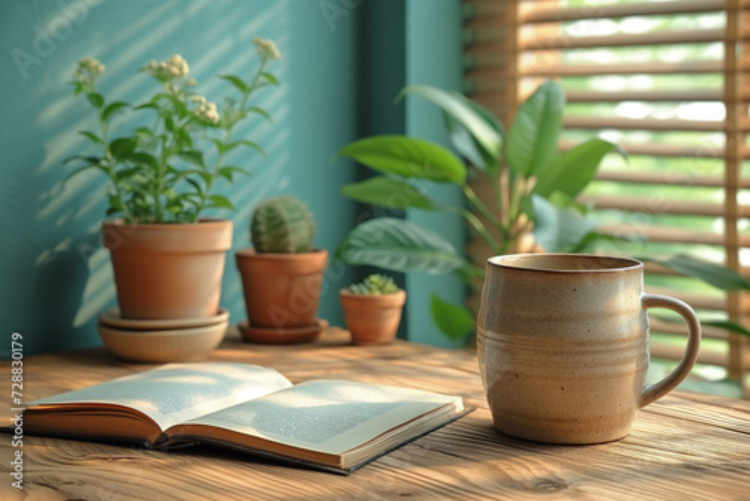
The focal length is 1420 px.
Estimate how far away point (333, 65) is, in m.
1.49
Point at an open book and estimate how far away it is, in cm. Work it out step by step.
Pixel: (246, 413)
Endpoints: (27, 407), (459, 416)
Apparent span = √((459 − 27)² + (416 − 407)²) = 432 px
Real span ≈ 28.9 cm
Distance from the camera = focal length × real span / apparent span = 1420 × 28.9 / 432 = 95.0 cm
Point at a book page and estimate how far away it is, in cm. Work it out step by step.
Pixel: (326, 414)
Endpoints: (188, 423), (461, 405)
Apparent span = √((461 − 188)² + (423 − 405)²) = 274 px
Real span ≈ 18.1 cm
Distance from the camera = focal length × real span / apparent span = 1420 × 18.1 / 274 = 93.8 cm
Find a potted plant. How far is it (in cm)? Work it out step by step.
Pixel: (168, 185)
Endpoints: (159, 317), (177, 56)
Apparent span = √((177 − 159)² + (317 − 56)²) = 262 px
Real span ≈ 21.8 cm
Distance from the camera = focal length × real span / apparent span = 1420 × 21.8 / 262 = 118.2 cm
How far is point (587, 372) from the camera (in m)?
0.90
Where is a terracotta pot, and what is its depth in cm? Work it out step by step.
Pixel: (168, 267)
Endpoints: (113, 267), (222, 267)
Apparent span = 222 − 113 = 109 px
Real span ≈ 9.1 cm
Distance from the camera = focal length × real span / apparent span = 1420 × 9.1 / 109 = 118.6 cm
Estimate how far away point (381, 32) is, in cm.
151.8
